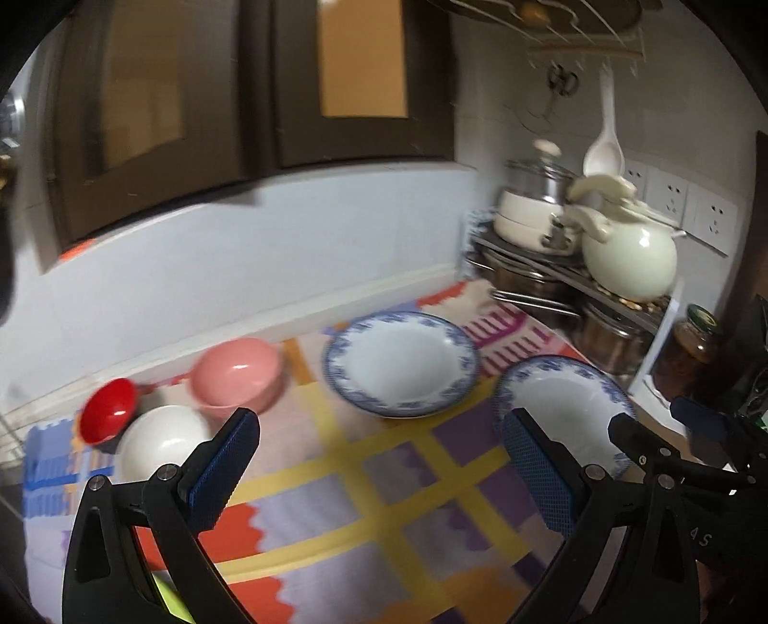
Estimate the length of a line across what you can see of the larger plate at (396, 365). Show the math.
True size ≈ 21.4 cm
Edge pixels: (323, 364), (479, 364)
Size in pixels = 479 - 323 = 156 px
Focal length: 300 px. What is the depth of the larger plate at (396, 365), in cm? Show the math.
Distance from the camera = focal length · true size / size in pixels = 300 · 21.4 / 156 = 41.2 cm
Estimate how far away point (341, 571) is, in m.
0.188
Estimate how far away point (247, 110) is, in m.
0.309
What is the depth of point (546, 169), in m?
0.362
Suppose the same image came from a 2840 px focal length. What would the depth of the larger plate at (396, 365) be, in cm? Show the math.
Distance from the camera = focal length · true size / size in pixels = 2840 · 21.4 / 156 = 389.6 cm
